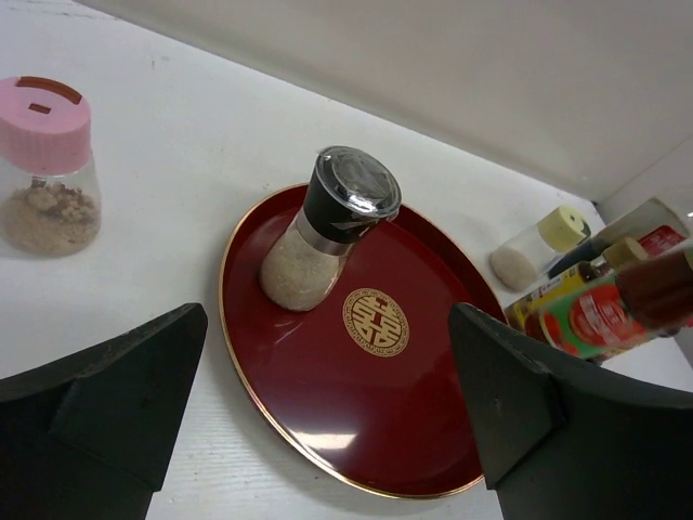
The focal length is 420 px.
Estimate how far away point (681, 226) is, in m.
0.465
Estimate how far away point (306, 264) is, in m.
0.316
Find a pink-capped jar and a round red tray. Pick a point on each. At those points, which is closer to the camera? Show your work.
Pink-capped jar: at (49, 184), depth ≈ 24.9 cm
Round red tray: at (352, 378), depth ≈ 34.5 cm
Compare the depths: 24.9 < 34.5
Closer: pink-capped jar
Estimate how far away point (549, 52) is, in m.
0.593
